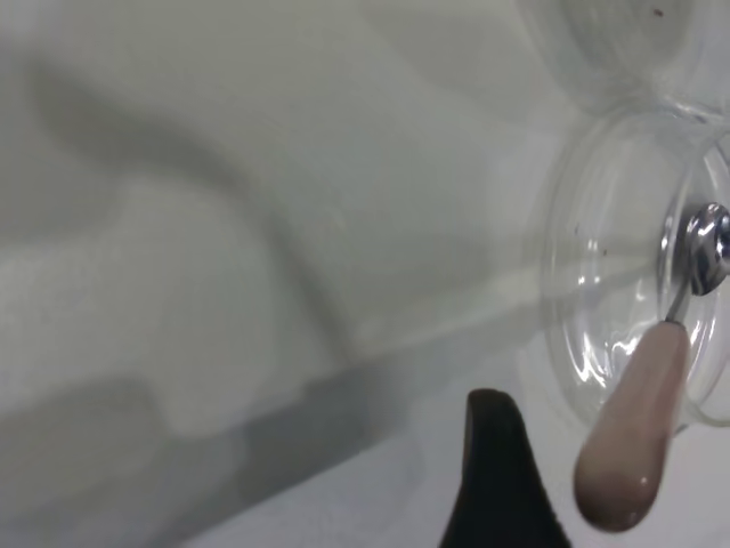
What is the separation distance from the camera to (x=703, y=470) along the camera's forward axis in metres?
0.235

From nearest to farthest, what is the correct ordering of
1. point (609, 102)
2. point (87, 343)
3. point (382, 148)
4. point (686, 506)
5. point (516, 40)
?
point (87, 343)
point (382, 148)
point (516, 40)
point (609, 102)
point (686, 506)

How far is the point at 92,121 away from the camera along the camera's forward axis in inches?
3.95

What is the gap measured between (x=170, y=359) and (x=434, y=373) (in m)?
0.060

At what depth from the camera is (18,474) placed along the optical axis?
0.316 feet

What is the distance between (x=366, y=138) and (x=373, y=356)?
0.042m

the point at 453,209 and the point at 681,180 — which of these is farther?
the point at 681,180

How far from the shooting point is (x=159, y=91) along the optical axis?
4.19 inches

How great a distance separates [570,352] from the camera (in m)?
0.181

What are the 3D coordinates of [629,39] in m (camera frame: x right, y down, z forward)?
(0.069, -0.065, 0.189)

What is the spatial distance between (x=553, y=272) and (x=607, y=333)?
30mm

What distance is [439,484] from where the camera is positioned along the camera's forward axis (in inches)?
5.96

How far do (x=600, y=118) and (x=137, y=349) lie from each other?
0.132 m

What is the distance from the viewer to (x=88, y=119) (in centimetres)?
10.0

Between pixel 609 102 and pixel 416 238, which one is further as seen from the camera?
pixel 609 102

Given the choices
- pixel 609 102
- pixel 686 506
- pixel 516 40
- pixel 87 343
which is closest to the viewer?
pixel 87 343

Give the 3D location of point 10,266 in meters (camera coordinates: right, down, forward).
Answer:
(-0.048, -0.002, 0.094)

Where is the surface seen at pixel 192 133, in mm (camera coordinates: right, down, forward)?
(-28, -23, 110)

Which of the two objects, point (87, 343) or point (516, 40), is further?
point (516, 40)

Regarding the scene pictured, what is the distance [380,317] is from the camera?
0.451 feet

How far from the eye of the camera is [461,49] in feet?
0.487

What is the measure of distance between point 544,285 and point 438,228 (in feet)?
0.131

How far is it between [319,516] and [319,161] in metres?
0.066
